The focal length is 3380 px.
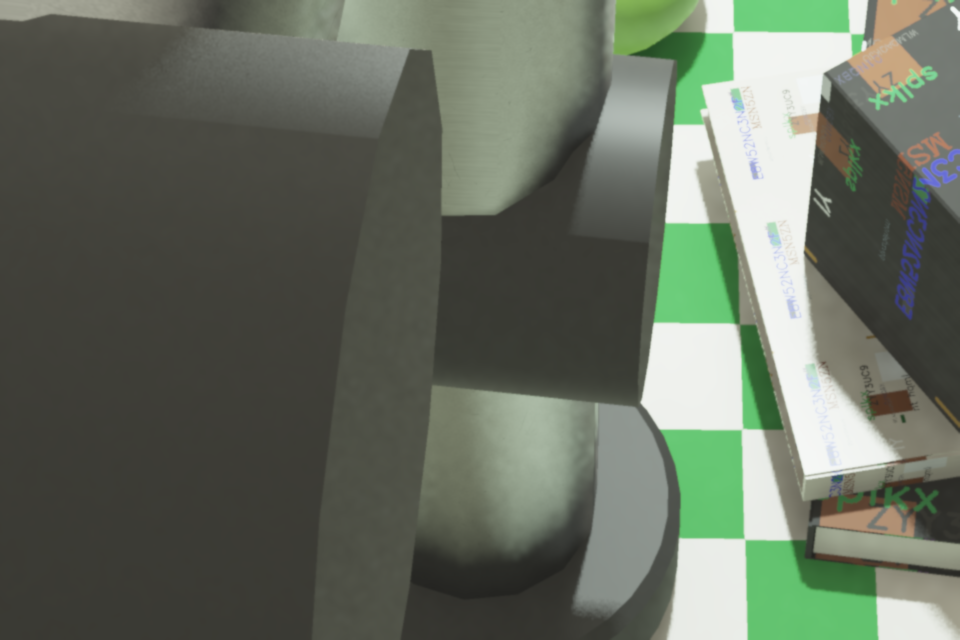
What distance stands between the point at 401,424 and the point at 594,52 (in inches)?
17.69

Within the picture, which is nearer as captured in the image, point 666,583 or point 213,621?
point 213,621

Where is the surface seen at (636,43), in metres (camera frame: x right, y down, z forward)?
(0.051, -0.091, 1.109)

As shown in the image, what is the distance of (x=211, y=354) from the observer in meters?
0.324

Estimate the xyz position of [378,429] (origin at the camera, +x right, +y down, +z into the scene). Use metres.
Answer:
(-0.011, 0.012, 0.360)

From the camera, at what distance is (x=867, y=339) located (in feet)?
3.389

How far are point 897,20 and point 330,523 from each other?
32.04 inches

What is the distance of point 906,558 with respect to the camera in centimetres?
102.5

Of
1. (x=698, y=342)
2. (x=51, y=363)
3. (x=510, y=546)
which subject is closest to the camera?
(x=51, y=363)

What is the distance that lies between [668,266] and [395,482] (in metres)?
0.714

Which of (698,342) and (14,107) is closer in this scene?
(14,107)

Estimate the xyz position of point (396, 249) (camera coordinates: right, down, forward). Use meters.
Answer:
(-0.009, -0.007, 0.359)

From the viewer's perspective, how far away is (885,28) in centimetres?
111.7

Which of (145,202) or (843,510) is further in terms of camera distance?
(843,510)

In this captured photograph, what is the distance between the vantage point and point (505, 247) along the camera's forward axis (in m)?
0.838

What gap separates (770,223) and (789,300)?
1.16 inches

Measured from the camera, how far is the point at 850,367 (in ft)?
3.371

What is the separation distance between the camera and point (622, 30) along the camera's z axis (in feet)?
3.606

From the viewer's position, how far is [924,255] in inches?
38.33

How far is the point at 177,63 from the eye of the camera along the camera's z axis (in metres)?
0.347

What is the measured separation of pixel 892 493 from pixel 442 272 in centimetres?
23.1

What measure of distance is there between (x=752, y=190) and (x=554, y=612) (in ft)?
0.537

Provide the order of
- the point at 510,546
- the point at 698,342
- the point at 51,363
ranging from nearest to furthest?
the point at 51,363 < the point at 510,546 < the point at 698,342
